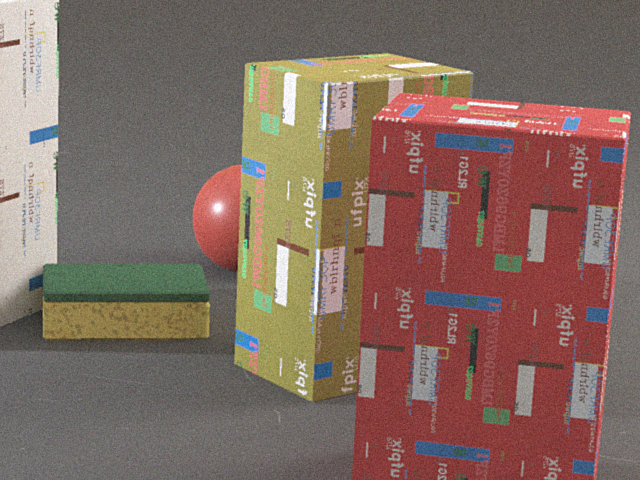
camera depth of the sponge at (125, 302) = 89.5 cm.
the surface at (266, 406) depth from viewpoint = 81.5 cm.
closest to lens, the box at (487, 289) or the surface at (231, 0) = The box at (487, 289).
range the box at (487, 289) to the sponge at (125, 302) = 27.6 cm.
